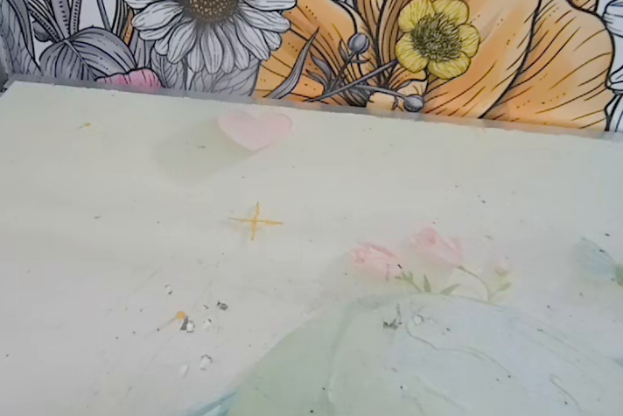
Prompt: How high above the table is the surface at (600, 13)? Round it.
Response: It's 7 cm up.

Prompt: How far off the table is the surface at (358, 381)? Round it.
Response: Its height is 0 cm.

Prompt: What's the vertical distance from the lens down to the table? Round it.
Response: It's 22 cm up.

